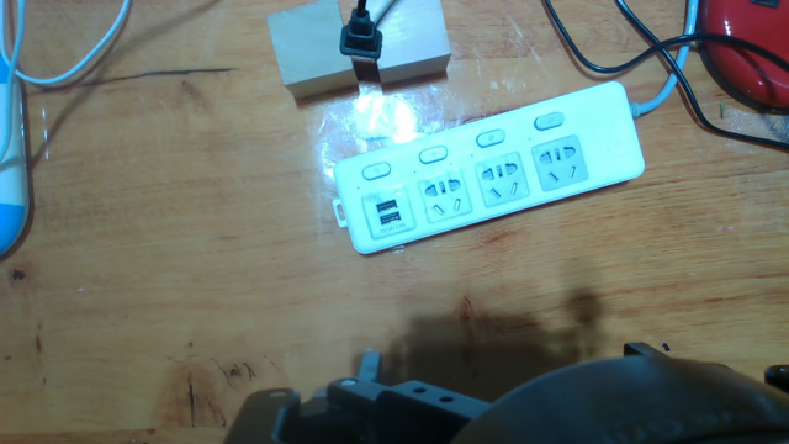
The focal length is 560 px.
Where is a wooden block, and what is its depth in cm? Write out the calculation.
Location: (316, 69)
Edges: (276, 57), (338, 42)
Size in pixels = sqrt((338 - 276)**2 + (57 - 42)**2) = 64 px
Actual size ~ 4.3 cm
Depth = focal length * actual size / size in pixels = 560 * 4.3 / 64 = 37.6 cm
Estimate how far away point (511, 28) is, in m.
0.422
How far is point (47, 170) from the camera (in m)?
0.427
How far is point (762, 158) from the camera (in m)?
0.423
